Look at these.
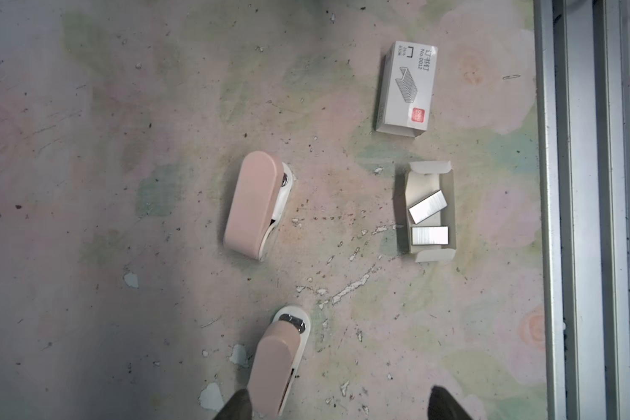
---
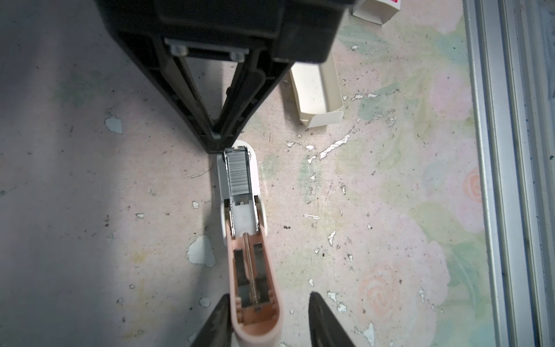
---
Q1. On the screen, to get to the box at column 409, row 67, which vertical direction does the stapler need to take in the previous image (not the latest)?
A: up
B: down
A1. A

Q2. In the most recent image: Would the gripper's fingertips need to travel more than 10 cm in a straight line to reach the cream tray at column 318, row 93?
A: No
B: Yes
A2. B

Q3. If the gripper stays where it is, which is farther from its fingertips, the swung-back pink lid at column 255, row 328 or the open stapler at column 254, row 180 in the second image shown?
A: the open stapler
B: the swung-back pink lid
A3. A

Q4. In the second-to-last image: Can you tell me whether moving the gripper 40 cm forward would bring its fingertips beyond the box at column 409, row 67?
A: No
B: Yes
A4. B

